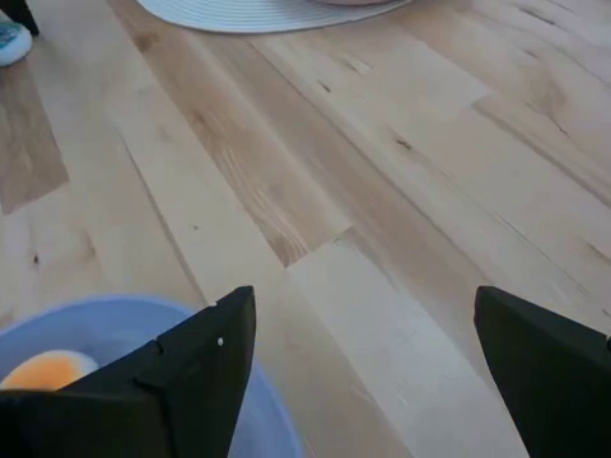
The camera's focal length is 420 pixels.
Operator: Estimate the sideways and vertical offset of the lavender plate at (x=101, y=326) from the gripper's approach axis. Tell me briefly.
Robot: Shift 0.120 meters to the left and 0.057 meters down.
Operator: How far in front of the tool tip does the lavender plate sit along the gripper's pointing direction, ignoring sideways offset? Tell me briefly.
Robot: Roughly 0.075 meters.
